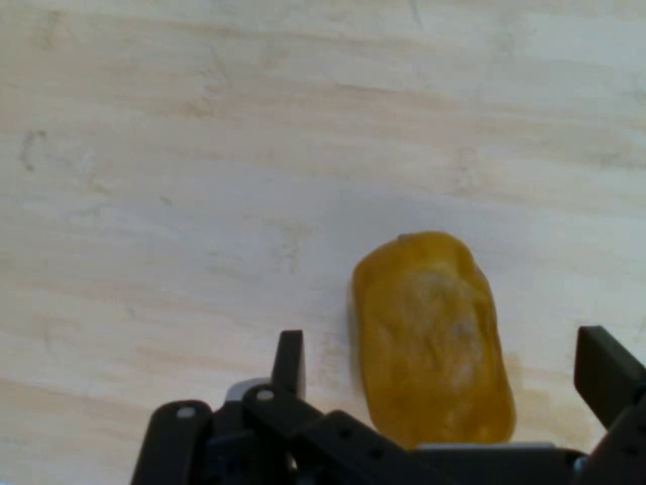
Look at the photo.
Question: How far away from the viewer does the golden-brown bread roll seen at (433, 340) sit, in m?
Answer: It's about 0.219 m away.

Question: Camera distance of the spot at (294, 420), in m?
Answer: Close to 0.119 m.

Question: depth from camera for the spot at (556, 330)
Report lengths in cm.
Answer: Roughly 26.0 cm from the viewpoint.

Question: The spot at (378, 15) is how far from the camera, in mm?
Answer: Depth: 299 mm.

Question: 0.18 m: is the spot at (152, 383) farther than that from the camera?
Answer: yep

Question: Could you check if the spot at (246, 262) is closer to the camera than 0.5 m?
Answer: yep

